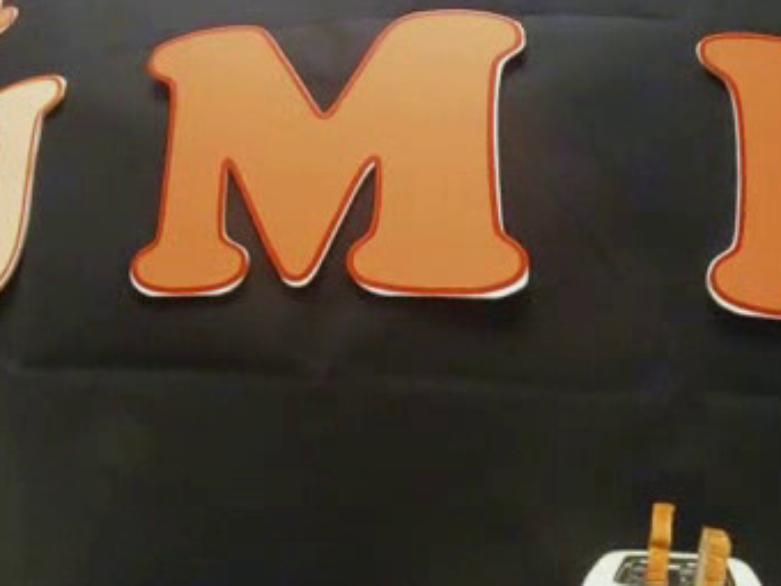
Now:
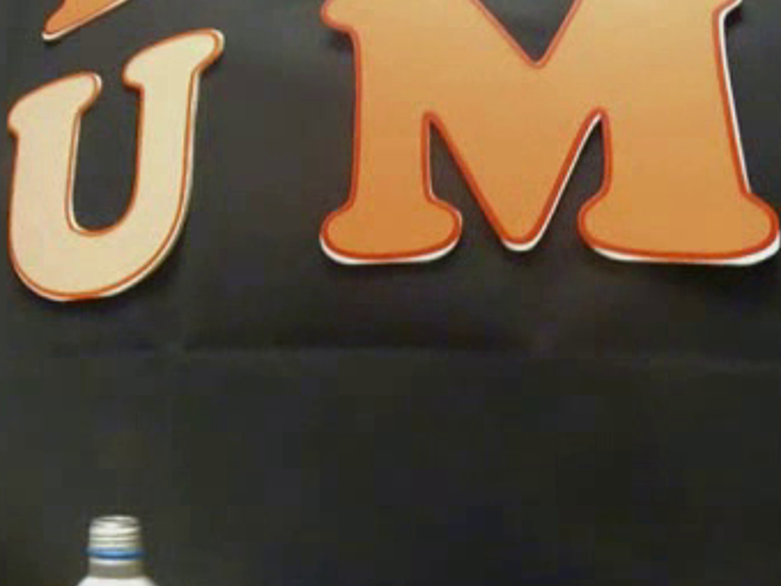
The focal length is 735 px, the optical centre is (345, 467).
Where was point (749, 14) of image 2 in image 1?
[531, 60]
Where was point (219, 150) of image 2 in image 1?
[53, 189]
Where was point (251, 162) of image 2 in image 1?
[86, 196]
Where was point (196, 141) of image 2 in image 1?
[35, 179]
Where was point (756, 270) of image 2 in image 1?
[507, 302]
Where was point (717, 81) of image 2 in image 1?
[487, 127]
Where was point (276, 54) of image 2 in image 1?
[114, 96]
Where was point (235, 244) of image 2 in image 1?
[64, 274]
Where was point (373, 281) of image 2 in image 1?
[174, 311]
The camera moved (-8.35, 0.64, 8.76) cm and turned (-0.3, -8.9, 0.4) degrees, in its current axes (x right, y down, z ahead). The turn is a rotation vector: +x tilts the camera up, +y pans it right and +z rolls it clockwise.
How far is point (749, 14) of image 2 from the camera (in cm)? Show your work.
Same point in image 1: (531, 60)
Lens distortion: too large to triangulate
Estimated depth ~ 42.6 cm
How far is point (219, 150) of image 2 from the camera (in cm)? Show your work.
Same point in image 1: (53, 189)
Lens distortion: too large to triangulate
Estimated depth ~ 66.2 cm
